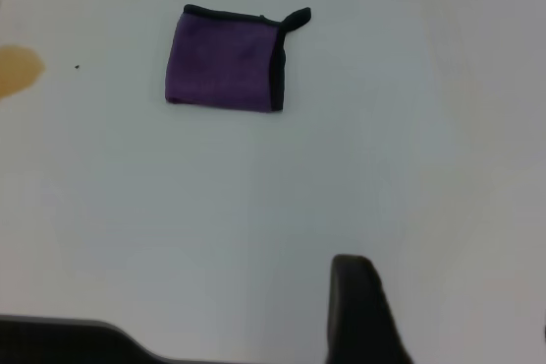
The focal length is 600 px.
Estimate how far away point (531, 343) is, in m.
0.46
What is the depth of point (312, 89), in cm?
58.4
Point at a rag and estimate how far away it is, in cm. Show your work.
Pixel: (224, 58)
Endpoints: (171, 49), (285, 60)
Size in pixels = √((285 - 171)² + (60 - 49)²) = 115 px
Actual size ≈ 11.4 cm
Distance from the camera = focal length · actual size / size in pixels = 600 · 11.4 / 115 = 59.5 cm
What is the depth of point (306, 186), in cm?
52.8
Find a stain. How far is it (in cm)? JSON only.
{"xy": [9, 72], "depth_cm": 59.3}
